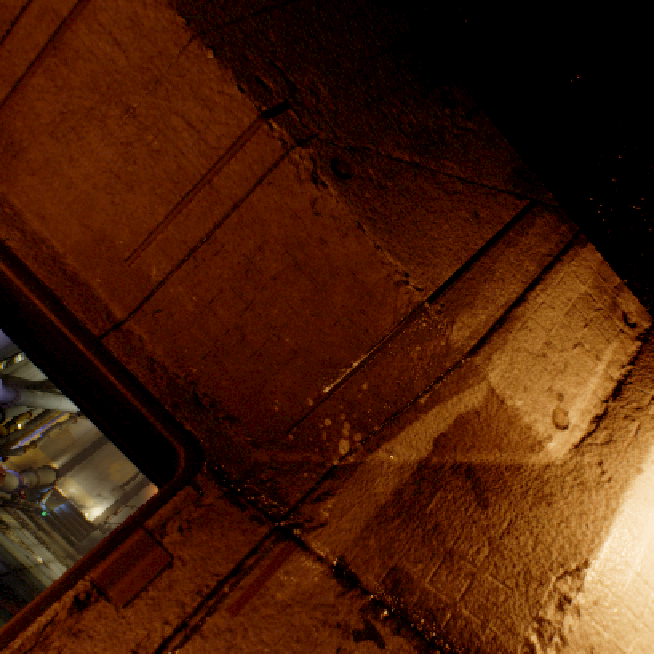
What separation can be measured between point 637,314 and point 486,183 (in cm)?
82

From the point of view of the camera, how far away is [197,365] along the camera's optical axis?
1837mm

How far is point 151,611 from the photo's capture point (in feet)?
4.86

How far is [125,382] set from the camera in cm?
190

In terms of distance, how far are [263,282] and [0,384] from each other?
1283cm

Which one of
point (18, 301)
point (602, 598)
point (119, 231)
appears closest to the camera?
point (602, 598)

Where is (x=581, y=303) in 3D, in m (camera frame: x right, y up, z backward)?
(0.98, 0.09, -1.89)

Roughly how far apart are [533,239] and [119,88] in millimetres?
1486

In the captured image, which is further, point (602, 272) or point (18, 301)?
point (18, 301)

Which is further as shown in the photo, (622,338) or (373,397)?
(622,338)

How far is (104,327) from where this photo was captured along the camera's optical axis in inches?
72.5

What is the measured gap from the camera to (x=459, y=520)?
1.51m

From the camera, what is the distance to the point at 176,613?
1463 mm

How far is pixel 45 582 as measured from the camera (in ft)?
44.3

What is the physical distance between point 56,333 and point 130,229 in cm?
54

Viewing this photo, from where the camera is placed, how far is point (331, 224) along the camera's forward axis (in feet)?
5.52

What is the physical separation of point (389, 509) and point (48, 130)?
5.38 feet

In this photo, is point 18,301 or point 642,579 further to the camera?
point 18,301

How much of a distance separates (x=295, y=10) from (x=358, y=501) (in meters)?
1.68

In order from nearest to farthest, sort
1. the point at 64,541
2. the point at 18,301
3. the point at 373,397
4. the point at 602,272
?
the point at 373,397 < the point at 602,272 < the point at 18,301 < the point at 64,541

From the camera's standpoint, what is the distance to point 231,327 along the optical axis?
1.79 metres

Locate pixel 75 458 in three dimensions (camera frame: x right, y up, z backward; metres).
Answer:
(-14.13, -7.65, -30.56)

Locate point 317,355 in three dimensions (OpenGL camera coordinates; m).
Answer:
(-0.02, -0.10, -1.74)
